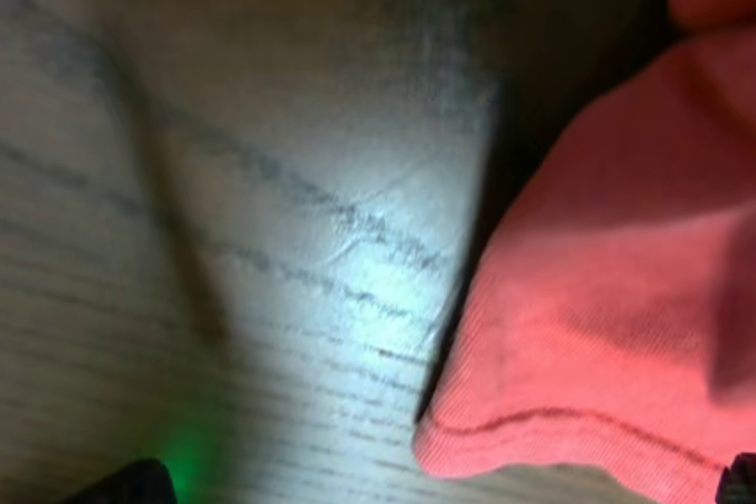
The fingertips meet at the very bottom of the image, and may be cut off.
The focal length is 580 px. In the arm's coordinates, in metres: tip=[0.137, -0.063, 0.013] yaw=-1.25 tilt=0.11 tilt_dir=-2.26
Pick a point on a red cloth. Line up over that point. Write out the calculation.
Red cloth: at (740, 297)
Where the gripper would land: (436, 390)
Gap right in the image ≈ 0.054 m
Gap up in the image ≈ 0.023 m
Image right, in the arm's axes = (cos(yaw), sin(yaw)) = (cos(-1.25), sin(-1.25)) = (0.315, -0.949)
Image up, in the arm's axes = (-sin(yaw), cos(yaw)) = (0.949, 0.315)
Move = gap right * image right + gap up * image up = 0.054 * (0.315, -0.949) + 0.023 * (0.949, 0.315) = (0.039, -0.044) m
New position = tip + move = (0.137, -0.063) + (0.039, -0.044) = (0.176, -0.107) m
Length of the move = sqrt(0.039^2 + (-0.044)^2) = 0.059 m
Lined up before moving (within 0.02 m)? 0.059 >= 0.02, so no
